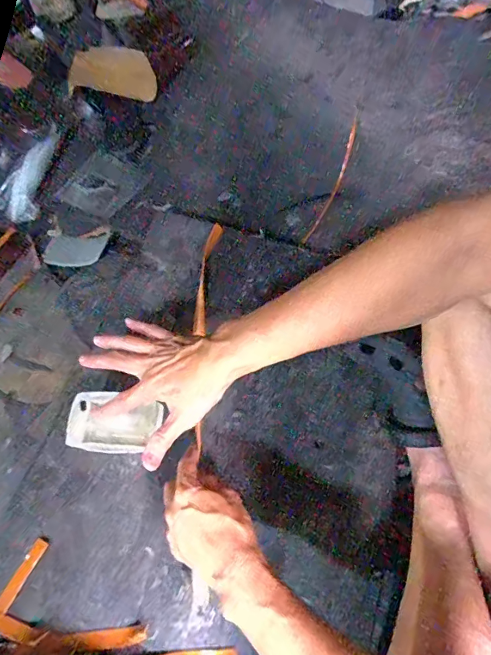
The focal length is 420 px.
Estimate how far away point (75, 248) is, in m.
0.665
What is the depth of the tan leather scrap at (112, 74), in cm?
71.9
